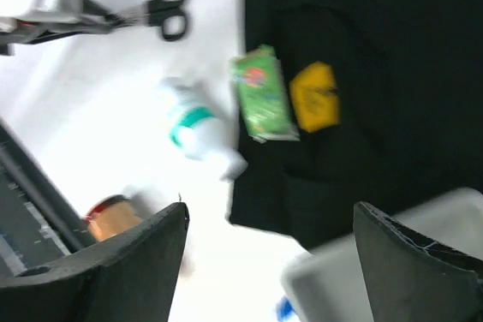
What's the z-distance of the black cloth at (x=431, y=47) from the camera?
23.3 centimetres, roughly.
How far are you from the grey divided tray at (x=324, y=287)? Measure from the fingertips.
Estimated at 13.1 centimetres.
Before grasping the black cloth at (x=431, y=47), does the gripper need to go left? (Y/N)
N
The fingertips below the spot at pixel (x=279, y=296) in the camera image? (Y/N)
N.
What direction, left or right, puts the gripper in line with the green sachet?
I'm going with left.
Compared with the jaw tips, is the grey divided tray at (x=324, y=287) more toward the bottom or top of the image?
The grey divided tray at (x=324, y=287) is closer to the bottom edge than the jaw tips.
